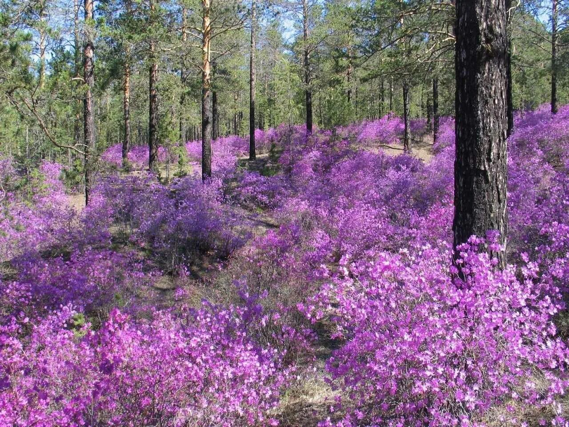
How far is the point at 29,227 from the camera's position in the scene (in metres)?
8.64

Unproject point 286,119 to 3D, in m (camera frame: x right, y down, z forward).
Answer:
(0.16, -6.21, 23.97)

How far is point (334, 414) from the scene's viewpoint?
11.7ft

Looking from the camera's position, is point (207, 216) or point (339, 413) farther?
point (207, 216)

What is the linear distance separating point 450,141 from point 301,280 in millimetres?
15796

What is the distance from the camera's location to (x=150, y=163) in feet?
54.6

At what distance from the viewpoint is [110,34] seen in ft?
24.6

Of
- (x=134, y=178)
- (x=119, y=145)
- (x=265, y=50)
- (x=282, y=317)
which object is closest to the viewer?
(x=282, y=317)

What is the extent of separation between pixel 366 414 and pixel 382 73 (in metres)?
8.52

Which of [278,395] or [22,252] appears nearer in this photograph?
[278,395]

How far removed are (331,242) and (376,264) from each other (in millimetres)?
4383

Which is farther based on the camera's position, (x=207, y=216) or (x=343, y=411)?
(x=207, y=216)

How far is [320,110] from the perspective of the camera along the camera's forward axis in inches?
1202

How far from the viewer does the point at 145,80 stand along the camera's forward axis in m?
23.0

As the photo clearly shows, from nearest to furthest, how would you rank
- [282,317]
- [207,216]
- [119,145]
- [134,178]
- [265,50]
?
[282,317]
[207,216]
[134,178]
[265,50]
[119,145]

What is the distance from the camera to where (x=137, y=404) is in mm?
2762

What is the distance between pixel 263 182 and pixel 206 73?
438cm

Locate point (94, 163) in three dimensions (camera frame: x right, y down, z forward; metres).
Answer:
(-3.23, -0.86, 6.16)

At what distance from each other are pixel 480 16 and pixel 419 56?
5.92 metres

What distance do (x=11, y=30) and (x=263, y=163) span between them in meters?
15.0

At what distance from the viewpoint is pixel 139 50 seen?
35.5ft

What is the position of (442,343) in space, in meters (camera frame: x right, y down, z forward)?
(1.13, 0.93, 2.59)

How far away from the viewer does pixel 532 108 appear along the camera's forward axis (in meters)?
35.2
